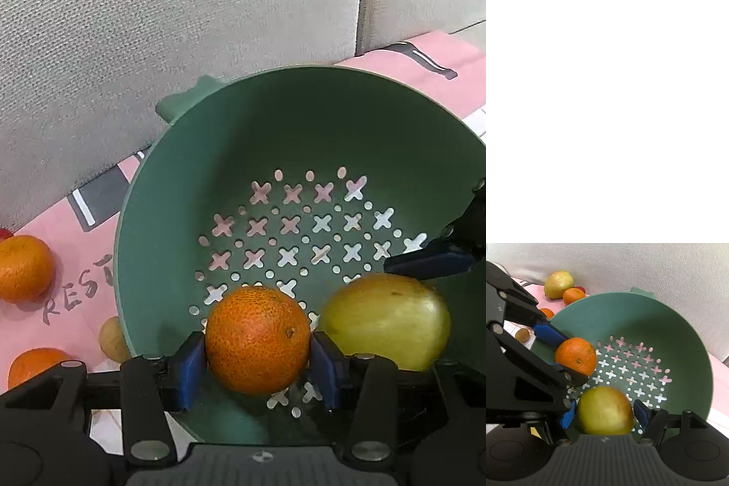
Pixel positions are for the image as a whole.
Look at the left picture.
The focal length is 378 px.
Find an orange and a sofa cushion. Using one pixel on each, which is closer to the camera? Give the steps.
Orange: at (256, 340), depth: about 12.2 cm
Sofa cushion: at (57, 41), depth: about 16.1 cm
Depths: 12.2 < 16.1
Closer to the camera: orange
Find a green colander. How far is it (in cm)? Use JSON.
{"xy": [361, 116], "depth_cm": 19.3}
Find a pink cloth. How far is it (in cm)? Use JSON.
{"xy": [7, 333], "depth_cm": 18.1}
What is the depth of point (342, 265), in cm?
20.9
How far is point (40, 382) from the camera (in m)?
0.078
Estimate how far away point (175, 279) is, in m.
0.173
